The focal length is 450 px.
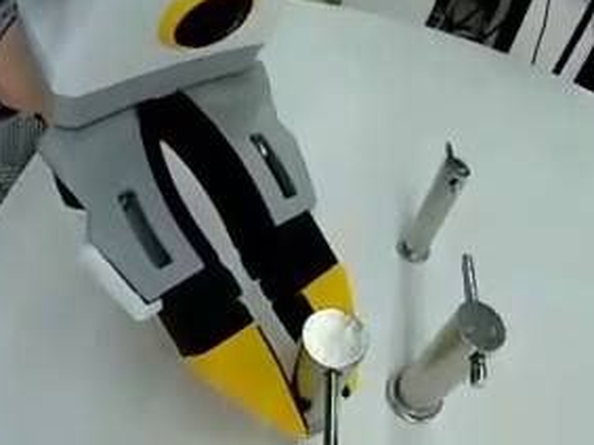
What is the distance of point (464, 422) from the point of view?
0.570 ft

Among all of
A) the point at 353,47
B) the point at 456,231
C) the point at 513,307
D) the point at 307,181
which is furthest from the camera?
the point at 353,47

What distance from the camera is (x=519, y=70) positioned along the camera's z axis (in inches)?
18.91

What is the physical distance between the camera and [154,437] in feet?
0.497

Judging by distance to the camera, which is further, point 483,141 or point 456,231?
point 483,141

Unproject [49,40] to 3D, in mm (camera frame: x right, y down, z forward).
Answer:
(-62, -50, 95)

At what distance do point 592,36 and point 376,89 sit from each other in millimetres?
1920

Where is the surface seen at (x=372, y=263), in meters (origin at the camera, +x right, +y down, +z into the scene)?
(0.039, 0.021, 0.228)

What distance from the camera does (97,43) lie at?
9.2cm

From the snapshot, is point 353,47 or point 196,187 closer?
point 196,187

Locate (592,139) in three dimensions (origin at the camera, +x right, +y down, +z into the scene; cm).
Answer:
(31.8, -10.6, 40.4)

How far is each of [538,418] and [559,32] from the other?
2017 millimetres

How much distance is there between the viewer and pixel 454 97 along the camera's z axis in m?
0.379

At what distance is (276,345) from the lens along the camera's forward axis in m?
0.187

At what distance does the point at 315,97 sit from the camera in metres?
0.332

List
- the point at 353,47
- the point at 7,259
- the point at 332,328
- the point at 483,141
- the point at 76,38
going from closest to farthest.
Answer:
the point at 76,38, the point at 332,328, the point at 7,259, the point at 483,141, the point at 353,47

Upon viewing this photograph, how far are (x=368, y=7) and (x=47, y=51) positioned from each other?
2002 mm

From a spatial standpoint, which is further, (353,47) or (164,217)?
(353,47)

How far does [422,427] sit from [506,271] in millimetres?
116

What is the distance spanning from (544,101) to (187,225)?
451mm

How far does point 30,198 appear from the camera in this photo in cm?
22.7

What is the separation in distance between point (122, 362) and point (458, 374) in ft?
0.441

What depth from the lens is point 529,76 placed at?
477 mm
